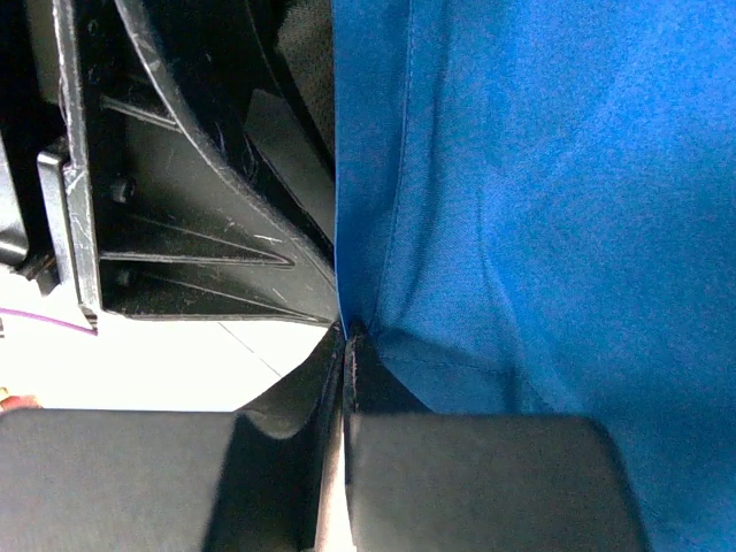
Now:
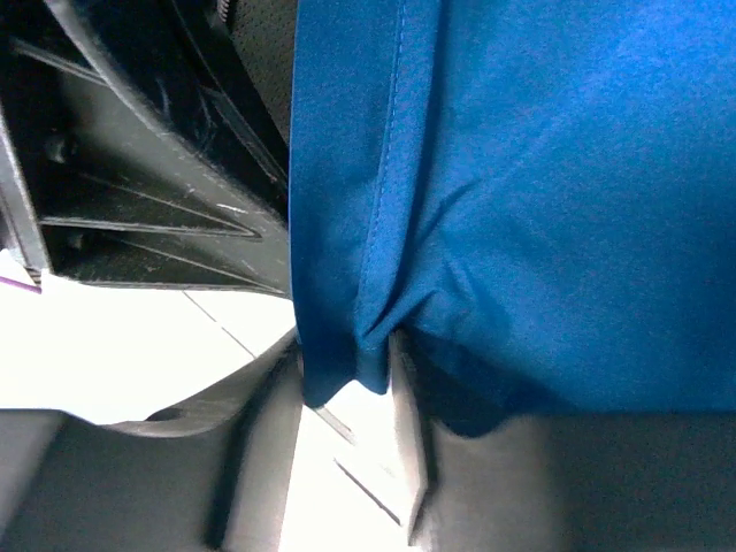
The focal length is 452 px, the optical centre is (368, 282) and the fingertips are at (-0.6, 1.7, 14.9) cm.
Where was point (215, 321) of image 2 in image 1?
[252, 351]
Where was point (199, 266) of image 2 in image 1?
[232, 298]
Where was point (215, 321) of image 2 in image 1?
[252, 351]
